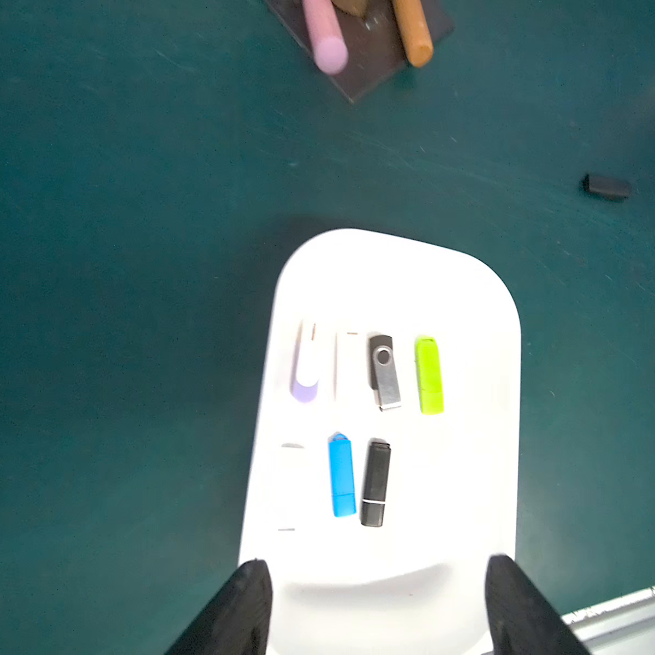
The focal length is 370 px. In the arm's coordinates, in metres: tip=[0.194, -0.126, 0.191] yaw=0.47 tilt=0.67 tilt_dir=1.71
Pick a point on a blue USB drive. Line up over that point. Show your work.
Blue USB drive: pixel (341, 465)
Spot straight below the gripper: (320, 456)
Offset right in the picture ≈ 0.015 m
Offset up in the picture ≈ -0.006 m
Picture right, in the arm's axes = (cos(yaw), sin(yaw)) = (cos(0.47), sin(0.47)) = (0.892, 0.453)
Picture up, in the arm's axes = (-sin(yaw), cos(yaw)) = (-0.453, 0.892)
Move = offset right × picture right + offset up × picture up = 0.015 × (0.892, 0.453) + (-0.006) × (-0.453, 0.892) = (0.016, 0.001) m
Goal = tip + move = (0.194, -0.126) + (0.016, 0.001) = (0.210, -0.125) m
Length of the move = √(0.016² + 0.001²) = 0.016 m
Lined up before the move (within 0.02 m)? 0.016 < 0.02, so yes
